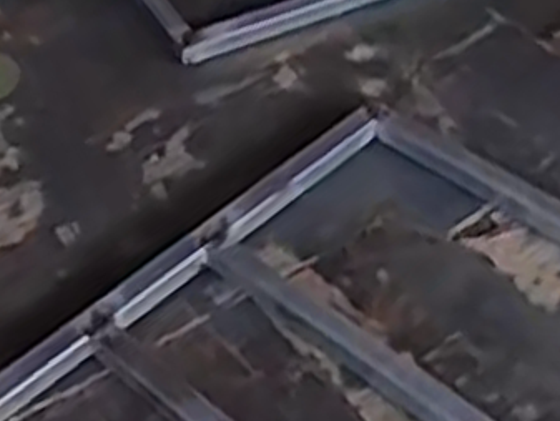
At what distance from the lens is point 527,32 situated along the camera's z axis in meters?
1.047

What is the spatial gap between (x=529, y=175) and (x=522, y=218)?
5.1 cm

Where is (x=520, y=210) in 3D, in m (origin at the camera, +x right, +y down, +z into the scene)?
(0.184, -0.001, 0.896)

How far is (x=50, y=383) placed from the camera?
30.67 inches

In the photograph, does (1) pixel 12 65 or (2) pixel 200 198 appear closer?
(2) pixel 200 198

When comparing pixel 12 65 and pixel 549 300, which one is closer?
pixel 549 300

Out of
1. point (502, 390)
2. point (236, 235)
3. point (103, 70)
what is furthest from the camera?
point (103, 70)

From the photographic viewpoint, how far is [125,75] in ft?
3.289

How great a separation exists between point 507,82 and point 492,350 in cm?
29.9

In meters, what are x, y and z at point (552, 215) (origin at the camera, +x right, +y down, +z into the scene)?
(0.207, 0.003, 0.893)

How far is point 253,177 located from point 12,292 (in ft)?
0.677

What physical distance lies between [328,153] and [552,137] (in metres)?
0.193

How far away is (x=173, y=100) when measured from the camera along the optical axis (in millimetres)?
995

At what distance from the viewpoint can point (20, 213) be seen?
0.903 metres

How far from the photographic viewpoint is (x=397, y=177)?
92.3cm

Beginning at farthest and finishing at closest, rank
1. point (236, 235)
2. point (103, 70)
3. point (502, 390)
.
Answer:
point (103, 70) → point (236, 235) → point (502, 390)

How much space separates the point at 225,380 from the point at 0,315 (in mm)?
176

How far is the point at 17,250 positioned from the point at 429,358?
320mm

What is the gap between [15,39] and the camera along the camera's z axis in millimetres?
1067

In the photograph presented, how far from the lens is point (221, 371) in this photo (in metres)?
0.795

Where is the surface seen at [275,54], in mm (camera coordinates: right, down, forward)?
(-4, -142, 1033)

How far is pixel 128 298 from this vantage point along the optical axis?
0.814m
